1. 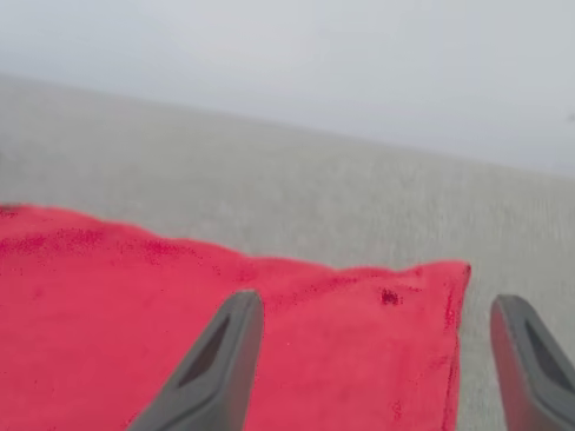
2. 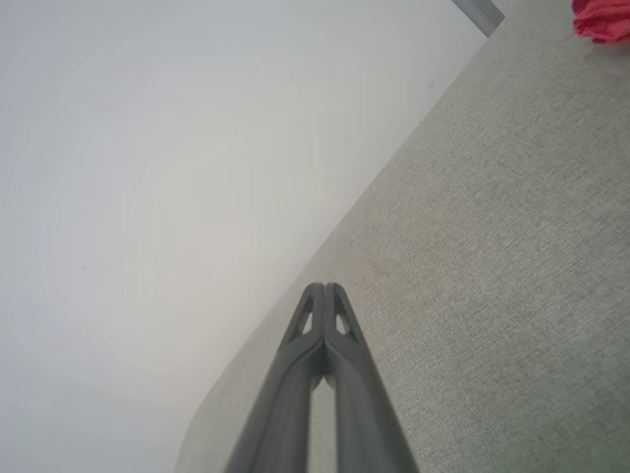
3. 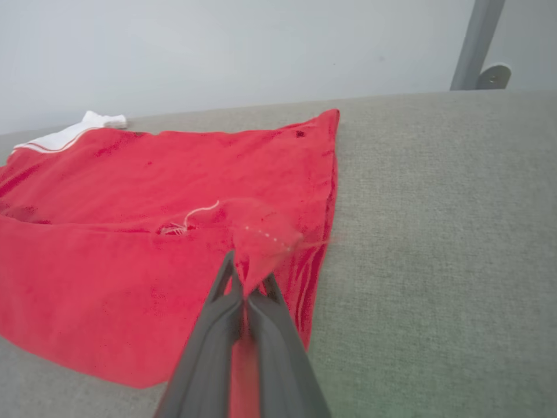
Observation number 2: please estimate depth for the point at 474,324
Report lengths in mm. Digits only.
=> 184
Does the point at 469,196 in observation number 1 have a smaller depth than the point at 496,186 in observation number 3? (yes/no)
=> no
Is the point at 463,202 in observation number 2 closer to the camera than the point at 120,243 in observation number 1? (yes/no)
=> yes
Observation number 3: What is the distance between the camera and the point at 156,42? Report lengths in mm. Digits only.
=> 433
